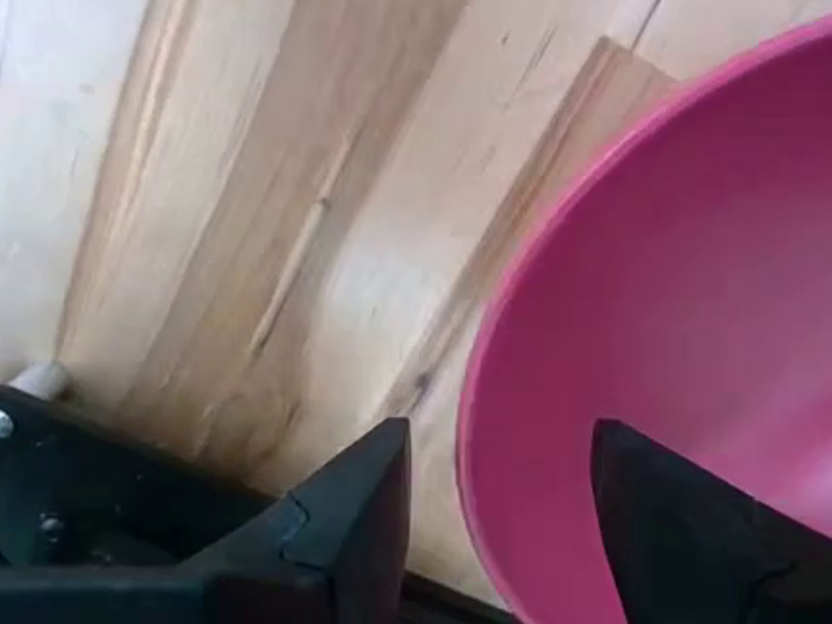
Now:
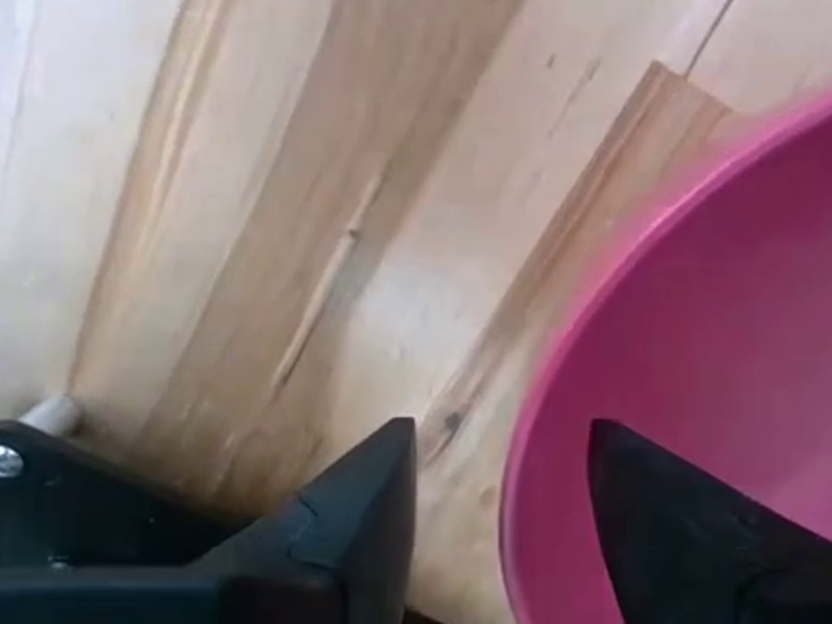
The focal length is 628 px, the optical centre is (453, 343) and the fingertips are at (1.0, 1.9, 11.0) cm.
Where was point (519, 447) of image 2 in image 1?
[466, 406]
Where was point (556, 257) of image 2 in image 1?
[514, 225]
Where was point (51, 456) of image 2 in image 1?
[41, 420]
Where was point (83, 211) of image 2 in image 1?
[62, 184]
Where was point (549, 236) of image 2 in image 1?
[507, 205]
